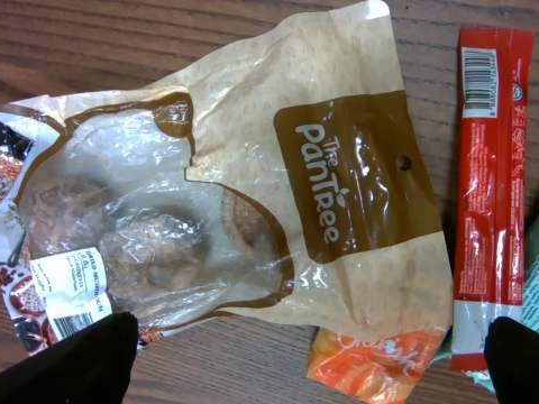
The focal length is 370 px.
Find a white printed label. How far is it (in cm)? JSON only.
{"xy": [67, 294], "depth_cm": 17.7}
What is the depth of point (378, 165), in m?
0.162
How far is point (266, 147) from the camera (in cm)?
16.0
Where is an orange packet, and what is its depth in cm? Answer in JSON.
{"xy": [373, 361], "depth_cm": 17.8}
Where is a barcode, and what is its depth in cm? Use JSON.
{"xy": [480, 83], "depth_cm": 16.2}
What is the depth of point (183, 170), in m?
0.175
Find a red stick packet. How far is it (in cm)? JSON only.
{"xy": [491, 191], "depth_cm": 16.1}
